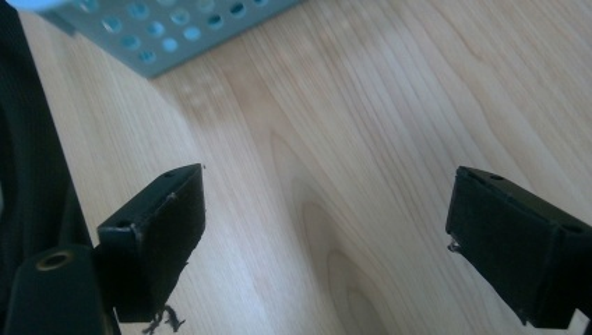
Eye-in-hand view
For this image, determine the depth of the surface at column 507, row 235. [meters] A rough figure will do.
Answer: approx. 0.07 m
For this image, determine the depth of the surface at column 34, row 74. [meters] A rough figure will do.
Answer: approx. 0.23 m
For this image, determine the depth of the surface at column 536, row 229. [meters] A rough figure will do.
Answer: approx. 0.06 m
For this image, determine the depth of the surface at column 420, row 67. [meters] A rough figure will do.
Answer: approx. 0.18 m
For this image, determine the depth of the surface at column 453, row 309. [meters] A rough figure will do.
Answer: approx. 0.16 m
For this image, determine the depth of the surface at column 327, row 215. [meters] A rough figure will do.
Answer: approx. 0.17 m
